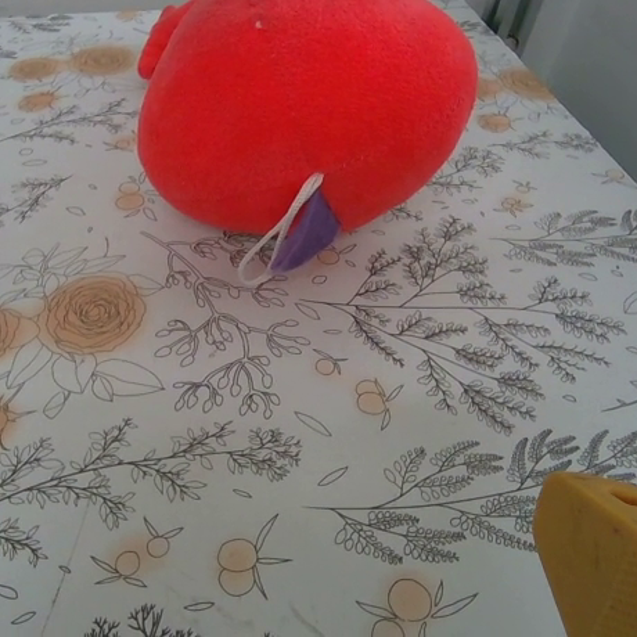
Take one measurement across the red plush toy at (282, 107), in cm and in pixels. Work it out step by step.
Real size ~ 11.9 cm
Endpoints: (154, 186), (441, 10)
Size in the image = sqrt((441 - 154)**2 + (186 - 10)**2) = 337 px
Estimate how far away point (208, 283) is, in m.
0.219
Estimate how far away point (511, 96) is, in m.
0.318
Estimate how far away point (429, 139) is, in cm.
17.8
